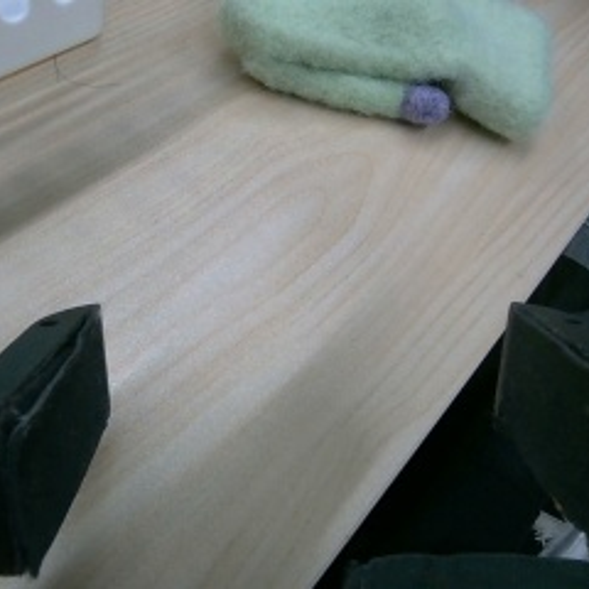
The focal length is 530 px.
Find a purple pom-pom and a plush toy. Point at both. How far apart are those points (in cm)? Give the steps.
Purple pom-pom: pixel (425, 101), depth ≈ 16.6 cm
Plush toy: pixel (408, 60), depth ≈ 16.2 cm
Offset in the image plane ≈ 1.3 cm
Depth offset = 16.6 - 16.2 = 0.4 cm
Total distance = sqrt(offset in the image plane^2 + depth offset^2) = sqrt(1.3^2 + 0.4^2) = 1.4 cm
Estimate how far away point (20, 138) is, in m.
0.140
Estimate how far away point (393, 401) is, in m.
0.127
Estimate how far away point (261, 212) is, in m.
0.145
